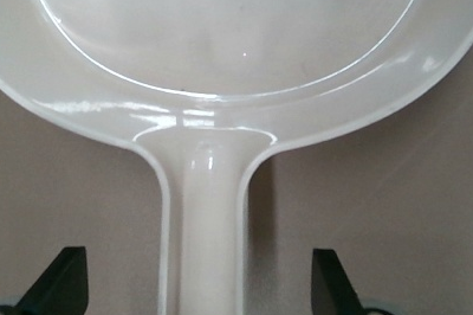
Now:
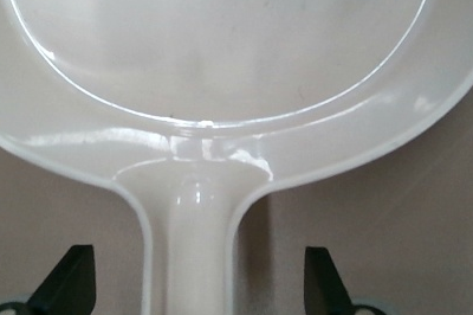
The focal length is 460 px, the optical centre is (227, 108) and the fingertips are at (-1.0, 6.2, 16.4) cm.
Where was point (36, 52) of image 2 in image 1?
[55, 29]
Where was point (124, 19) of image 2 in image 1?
out of view
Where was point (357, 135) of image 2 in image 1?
[356, 105]
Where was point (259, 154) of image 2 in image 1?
[265, 122]
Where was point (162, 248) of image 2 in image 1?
[178, 205]
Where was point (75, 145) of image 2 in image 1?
[95, 111]
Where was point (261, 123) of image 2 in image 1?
[267, 97]
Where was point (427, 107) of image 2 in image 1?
[427, 70]
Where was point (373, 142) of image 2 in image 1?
[371, 108]
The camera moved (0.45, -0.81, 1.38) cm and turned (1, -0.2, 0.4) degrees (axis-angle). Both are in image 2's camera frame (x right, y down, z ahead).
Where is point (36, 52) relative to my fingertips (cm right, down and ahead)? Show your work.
Match in image 1: (55, 29)
Lens distortion: small
With the camera's turn undone = (55, 29) rotated by (-1, 0.2, -0.4) degrees = (57, 39)
Parallax in x = 57 - 36 = 21 px
Pixels from centre = 57 - 227 = -170 px
Depth = (focal length * move right - pixels from centre * move ahead) / parallax = (460 * 0.45 - (-170) * 1.38) / 21 = (207 - (-234.6)) / 21 = 441.6 / 21 = 21.0 cm
Right of the camera = (x - centre x) * depth / focal length = (36 - 227) * 21.0 / 460 = -8.7 cm
Down from the camera = (y - centre y) * depth / focal length = (52 - 108) * 21.0 / 460 = -2.6 cm
Offset = (right, down, depth) - fingertips = (-8.7, -2.6, 21.0) - (-1.0, 6.2, 16.4) = (-7.7, -8.8, 4.6) cm
Would closing now pinch that exact spot? no
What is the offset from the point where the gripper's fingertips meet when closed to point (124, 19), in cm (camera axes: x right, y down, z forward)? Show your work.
Match in image 1: out of view, so can't triangulate
Depth ~ 20.5 cm
Right of the camera = (x - centre x) * depth / focal length = (124 - 227) * 20.5 / 460 = -4.6 cm
Down from the camera = (y - centre y) * depth / focal length = (19 - 108) * 20.5 / 460 = -4.0 cm
Offset = (right, down, depth) - fingertips = (-4.6, -4.0, 20.5) - (-1.0, 6.2, 16.4) = (-3.6, -10.2, 4.1) cm
Would closing now pinch that exact spot? no
